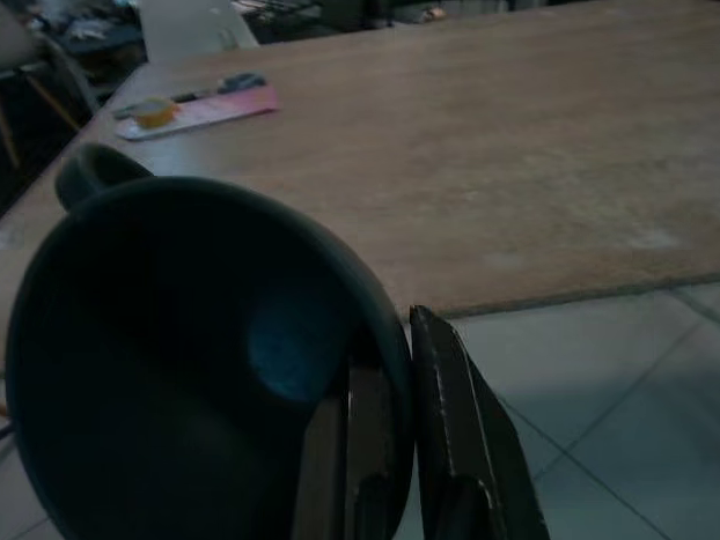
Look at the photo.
The dark cup at (173, 361) and the spot at (373, 401) are 9 cm apart.
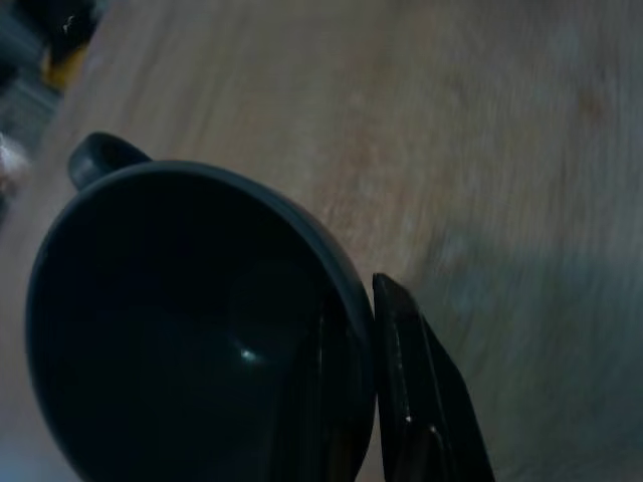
The spot at (395, 384) and the dark mug at (192, 330) are 9 cm apart.
